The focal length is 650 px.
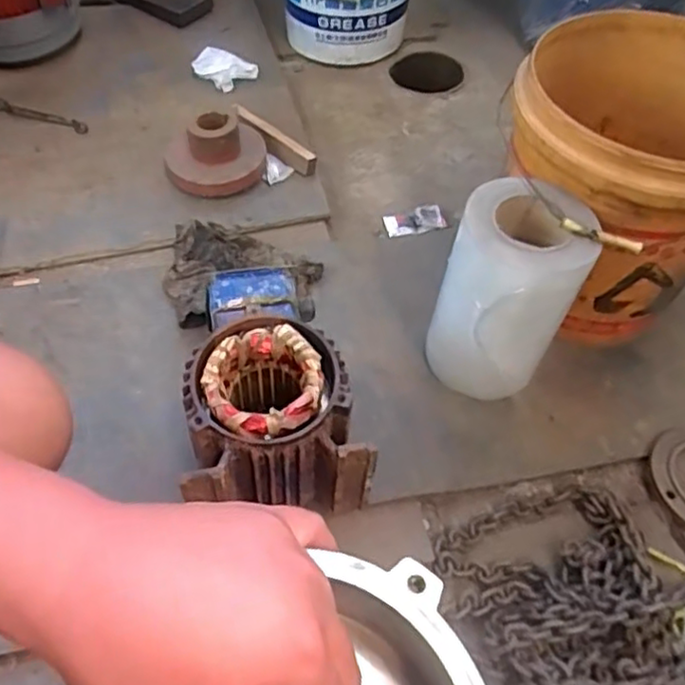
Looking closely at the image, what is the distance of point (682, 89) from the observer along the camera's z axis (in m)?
0.85

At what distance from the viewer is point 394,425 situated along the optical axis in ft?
2.70

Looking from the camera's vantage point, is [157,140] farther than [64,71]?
No

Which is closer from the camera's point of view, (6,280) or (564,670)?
(564,670)

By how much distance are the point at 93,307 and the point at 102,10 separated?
851 millimetres

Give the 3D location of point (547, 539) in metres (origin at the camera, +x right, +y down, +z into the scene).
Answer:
(0.220, 0.208, 0.771)

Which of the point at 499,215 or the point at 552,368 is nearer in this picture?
the point at 499,215

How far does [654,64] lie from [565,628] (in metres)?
0.66

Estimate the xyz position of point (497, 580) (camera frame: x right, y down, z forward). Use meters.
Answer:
(0.157, 0.239, 0.733)

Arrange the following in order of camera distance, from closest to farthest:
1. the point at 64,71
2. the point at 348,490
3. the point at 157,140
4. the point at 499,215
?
the point at 348,490 → the point at 499,215 → the point at 157,140 → the point at 64,71

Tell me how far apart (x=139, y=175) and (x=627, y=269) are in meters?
0.74

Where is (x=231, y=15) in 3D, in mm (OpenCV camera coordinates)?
(-227, -667, 1233)

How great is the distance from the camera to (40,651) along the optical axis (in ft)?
0.80

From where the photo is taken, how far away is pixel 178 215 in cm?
97.1

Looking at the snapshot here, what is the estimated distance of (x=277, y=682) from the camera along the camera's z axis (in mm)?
247

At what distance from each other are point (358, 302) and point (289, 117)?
43.4cm

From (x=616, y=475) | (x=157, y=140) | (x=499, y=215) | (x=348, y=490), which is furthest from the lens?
(x=157, y=140)

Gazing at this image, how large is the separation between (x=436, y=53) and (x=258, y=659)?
1.28 meters

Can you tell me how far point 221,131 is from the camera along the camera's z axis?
0.97 m

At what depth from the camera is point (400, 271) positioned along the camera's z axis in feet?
3.17

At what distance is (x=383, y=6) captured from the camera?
113.8 cm

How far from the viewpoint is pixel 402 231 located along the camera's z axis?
39.90 inches

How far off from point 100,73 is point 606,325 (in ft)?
3.25
